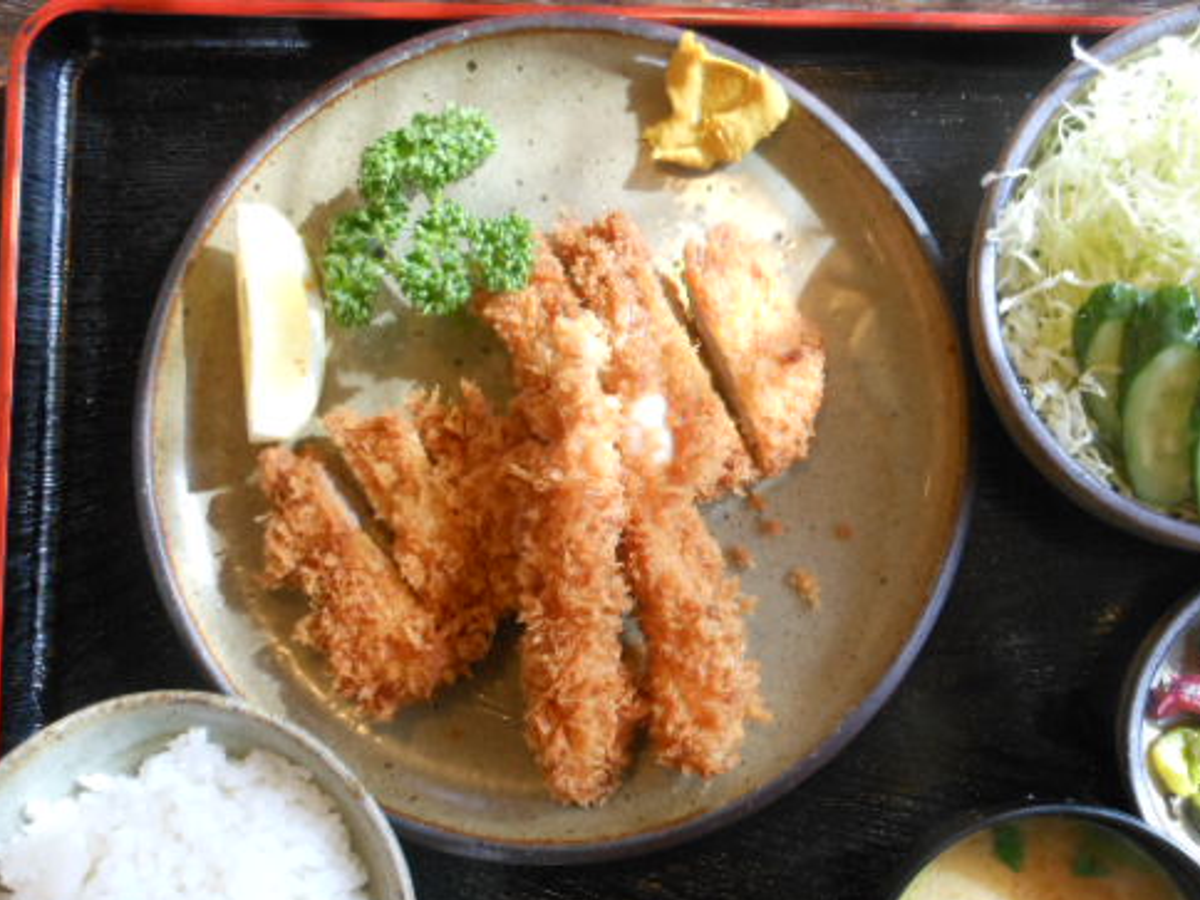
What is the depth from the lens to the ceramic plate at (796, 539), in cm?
40.7
